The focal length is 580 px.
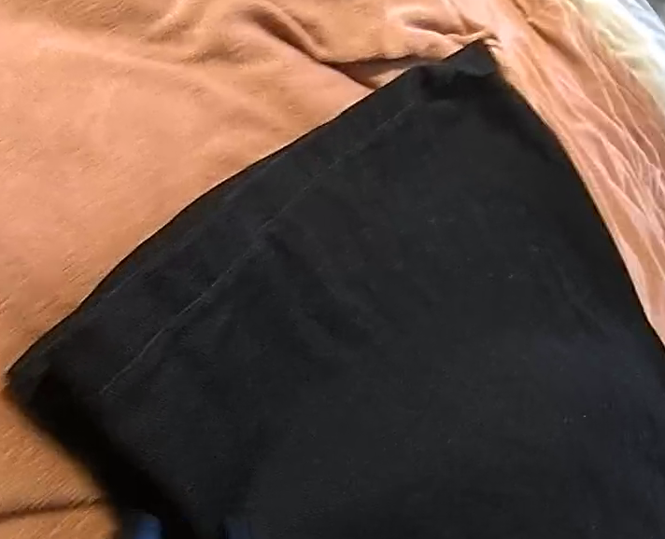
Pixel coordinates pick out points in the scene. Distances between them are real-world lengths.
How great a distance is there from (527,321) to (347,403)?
0.105 meters

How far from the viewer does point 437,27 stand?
31.4 centimetres

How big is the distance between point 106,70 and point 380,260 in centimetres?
11.0

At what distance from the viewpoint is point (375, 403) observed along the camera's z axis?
165 mm

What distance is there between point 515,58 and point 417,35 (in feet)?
0.691

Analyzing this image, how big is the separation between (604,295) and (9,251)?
0.273 metres

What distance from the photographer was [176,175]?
0.166 metres

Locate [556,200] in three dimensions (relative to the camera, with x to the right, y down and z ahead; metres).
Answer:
(0.114, -0.038, 0.276)

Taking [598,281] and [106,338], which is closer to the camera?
[106,338]

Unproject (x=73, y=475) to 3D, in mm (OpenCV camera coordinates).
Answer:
(-53, 43, 106)

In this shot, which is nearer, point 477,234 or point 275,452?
point 275,452

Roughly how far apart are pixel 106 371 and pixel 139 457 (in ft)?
0.063

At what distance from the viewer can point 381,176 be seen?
0.674 ft

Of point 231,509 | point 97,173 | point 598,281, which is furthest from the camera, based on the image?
point 598,281

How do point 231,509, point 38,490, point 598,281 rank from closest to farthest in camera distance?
1. point 38,490
2. point 231,509
3. point 598,281

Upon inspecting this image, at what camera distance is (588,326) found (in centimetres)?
26.0

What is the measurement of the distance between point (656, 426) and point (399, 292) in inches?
7.44

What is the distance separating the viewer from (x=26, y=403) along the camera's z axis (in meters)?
0.107

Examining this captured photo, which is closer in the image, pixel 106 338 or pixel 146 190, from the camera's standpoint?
pixel 106 338

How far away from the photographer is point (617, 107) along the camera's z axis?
0.568m

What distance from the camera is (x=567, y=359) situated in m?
0.235

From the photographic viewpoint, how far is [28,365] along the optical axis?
10.7cm

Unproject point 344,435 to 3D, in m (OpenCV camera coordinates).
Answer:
(0.004, 0.045, 0.154)
